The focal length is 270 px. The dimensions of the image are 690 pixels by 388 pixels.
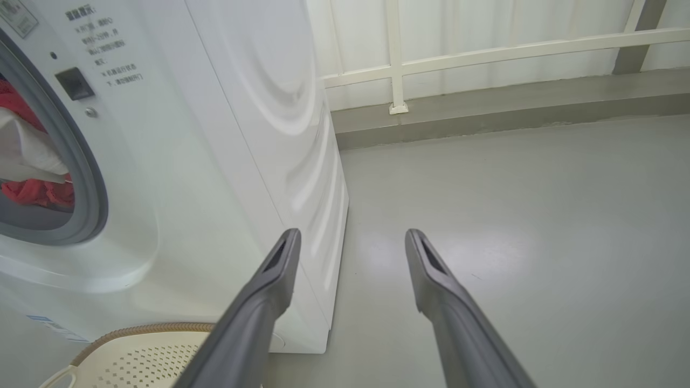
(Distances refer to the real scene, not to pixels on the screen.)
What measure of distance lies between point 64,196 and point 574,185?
1.07 meters

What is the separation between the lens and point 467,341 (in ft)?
0.21

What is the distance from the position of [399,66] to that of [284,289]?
1141 millimetres

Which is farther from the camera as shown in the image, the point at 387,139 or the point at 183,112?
the point at 387,139

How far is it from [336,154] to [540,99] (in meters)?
0.85

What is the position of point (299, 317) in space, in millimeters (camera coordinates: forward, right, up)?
(378, -63, -146)

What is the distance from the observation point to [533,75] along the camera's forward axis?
1098 mm

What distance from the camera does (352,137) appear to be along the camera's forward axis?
1081 millimetres

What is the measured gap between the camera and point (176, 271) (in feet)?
1.07

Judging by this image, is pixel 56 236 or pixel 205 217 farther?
pixel 56 236

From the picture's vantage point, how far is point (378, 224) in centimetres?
72.5

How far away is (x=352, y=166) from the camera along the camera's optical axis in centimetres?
99.4

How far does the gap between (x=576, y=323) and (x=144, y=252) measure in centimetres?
67.9

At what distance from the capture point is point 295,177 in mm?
383

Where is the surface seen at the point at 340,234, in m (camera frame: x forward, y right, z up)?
(0.658, -0.007, -0.046)

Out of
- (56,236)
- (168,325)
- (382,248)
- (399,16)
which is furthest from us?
(399,16)

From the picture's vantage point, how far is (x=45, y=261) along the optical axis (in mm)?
379
